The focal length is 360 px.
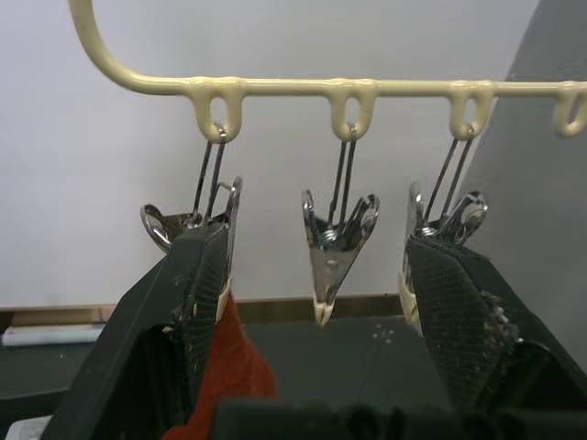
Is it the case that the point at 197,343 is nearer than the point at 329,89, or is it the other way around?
the point at 197,343

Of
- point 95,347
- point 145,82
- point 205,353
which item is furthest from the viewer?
point 145,82

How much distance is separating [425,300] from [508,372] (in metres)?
0.031

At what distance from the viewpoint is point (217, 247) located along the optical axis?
0.294 feet

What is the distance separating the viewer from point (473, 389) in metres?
0.071

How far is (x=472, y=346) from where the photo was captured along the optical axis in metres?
0.071

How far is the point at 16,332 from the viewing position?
3.029 ft

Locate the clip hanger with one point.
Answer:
(276, 86)

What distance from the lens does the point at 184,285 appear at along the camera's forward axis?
0.227ft

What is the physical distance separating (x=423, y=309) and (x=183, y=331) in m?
0.063

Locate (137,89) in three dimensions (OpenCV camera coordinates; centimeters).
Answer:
(-5.2, -4.4, 11.9)

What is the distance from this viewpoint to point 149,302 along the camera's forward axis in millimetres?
66

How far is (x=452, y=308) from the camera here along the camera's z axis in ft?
0.259

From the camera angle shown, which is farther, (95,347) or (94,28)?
(94,28)

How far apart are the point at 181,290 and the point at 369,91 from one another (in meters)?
0.112

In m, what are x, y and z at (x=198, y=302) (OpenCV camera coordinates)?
(-0.019, 0.016, 0.072)

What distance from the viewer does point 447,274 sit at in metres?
0.082
